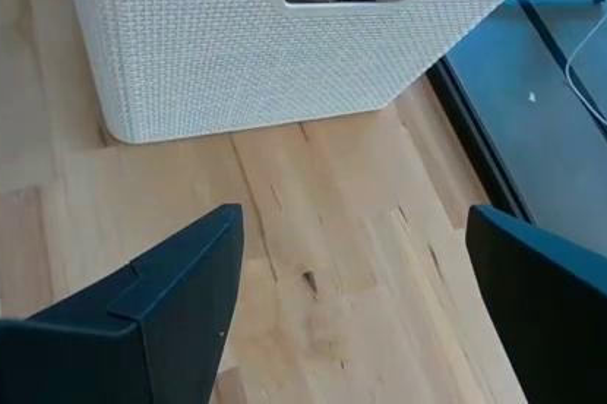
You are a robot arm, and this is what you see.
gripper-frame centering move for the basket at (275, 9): left by 3 cm, up by 3 cm
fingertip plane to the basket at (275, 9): 17 cm
